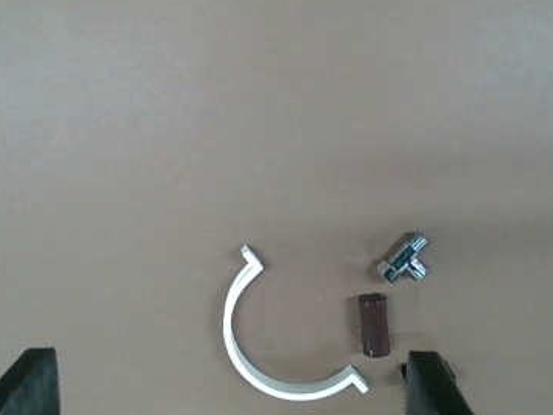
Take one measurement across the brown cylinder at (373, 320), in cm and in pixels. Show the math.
True span ≈ 6.7 cm
Edges: (371, 293), (376, 356)
Span in the image = sqrt((376 - 371)^2 + (356 - 293)^2) = 63 px
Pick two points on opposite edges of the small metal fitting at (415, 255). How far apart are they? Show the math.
True span ≈ 5.8 cm
Edges: (391, 281), (429, 241)
Span in the image = sqrt((429 - 391)^2 + (281 - 241)^2) = 55 px
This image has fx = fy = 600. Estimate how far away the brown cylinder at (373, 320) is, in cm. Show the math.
Distance = focal length * true span / span in the image = 600 * 6.7 / 63 = 63.8 cm
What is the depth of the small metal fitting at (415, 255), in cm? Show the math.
Distance = focal length * true span / span in the image = 600 * 5.8 / 55 = 63.3 cm
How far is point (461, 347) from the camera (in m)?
0.654
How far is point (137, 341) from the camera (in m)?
0.640
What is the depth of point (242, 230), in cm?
63.4
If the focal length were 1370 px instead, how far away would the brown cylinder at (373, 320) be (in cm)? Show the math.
Distance = focal length * true span / span in the image = 1370 * 6.7 / 63 = 145.7 cm
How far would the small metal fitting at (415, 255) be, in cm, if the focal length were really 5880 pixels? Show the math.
Distance = focal length * true span / span in the image = 5880 * 5.8 / 55 = 620.1 cm
